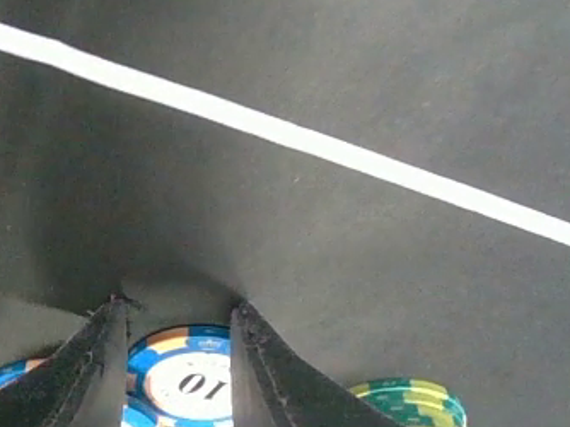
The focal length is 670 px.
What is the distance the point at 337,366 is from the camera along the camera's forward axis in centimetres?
16.5

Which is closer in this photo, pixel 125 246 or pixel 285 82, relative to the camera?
pixel 285 82

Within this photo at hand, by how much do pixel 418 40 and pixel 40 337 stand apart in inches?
4.08

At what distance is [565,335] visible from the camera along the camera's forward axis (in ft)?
0.536

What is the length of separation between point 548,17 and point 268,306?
0.253 ft

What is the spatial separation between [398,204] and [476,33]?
0.116 feet

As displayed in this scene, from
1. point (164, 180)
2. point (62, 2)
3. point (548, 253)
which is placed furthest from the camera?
point (548, 253)

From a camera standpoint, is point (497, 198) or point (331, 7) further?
point (497, 198)

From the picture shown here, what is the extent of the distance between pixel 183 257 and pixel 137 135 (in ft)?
0.101

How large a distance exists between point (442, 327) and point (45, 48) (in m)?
0.105

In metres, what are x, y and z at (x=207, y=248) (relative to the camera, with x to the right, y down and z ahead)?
(-0.016, 0.007, 0.135)

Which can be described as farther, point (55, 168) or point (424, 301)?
point (424, 301)

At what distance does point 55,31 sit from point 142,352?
77 millimetres

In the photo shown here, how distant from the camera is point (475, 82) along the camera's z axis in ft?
0.380

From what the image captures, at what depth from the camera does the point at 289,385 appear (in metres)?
0.096

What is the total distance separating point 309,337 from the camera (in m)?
0.157

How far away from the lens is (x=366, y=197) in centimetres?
13.0

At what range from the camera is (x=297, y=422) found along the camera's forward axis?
0.270 ft

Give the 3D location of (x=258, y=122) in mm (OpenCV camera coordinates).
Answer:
(-5, -16, 117)

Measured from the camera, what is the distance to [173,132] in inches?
4.57

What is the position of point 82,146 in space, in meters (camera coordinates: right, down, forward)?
(-0.036, -0.012, 0.116)

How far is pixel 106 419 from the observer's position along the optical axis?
4.10 inches

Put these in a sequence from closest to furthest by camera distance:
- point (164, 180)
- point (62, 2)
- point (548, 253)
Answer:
point (62, 2), point (164, 180), point (548, 253)
